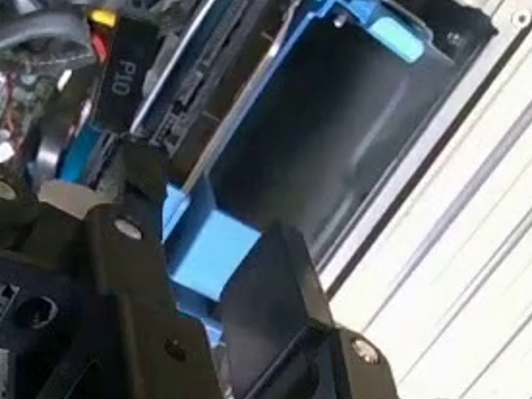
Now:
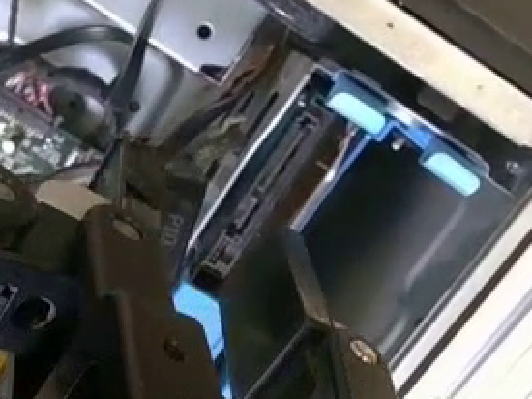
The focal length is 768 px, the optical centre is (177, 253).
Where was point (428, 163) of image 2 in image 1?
[372, 29]
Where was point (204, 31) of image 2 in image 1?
out of view
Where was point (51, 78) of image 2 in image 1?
out of view
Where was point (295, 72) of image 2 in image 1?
out of view
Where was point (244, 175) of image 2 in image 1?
[188, 51]
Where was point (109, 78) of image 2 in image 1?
out of view
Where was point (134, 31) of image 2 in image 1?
out of view
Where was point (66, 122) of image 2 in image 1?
out of view
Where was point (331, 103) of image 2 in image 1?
out of view
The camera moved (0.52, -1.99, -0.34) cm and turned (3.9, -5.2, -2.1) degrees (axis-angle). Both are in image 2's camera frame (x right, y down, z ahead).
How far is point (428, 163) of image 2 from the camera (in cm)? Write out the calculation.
Same point in image 1: (372, 29)
Lens distortion: small
With the camera's turn undone = (372, 29) rotated by (-3.9, 5.2, 2.1) degrees = (451, 88)
Disparity in y = 88 - 163 = -75 px
Pixels from centre = 88 - 253 = -165 px
Depth = (focal length × move down - pixels from centre × move ahead) / disparity = (768 × (-1.99) - (-165) × (-0.34)) / (-75) = (-1528.32 - 56.1) / (-75) = -1584.42 / (-75) = 21.1 cm
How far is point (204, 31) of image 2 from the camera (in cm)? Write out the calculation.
Same point in image 1: out of view, so can't triangulate
Depth by eye ≈ 25.8 cm
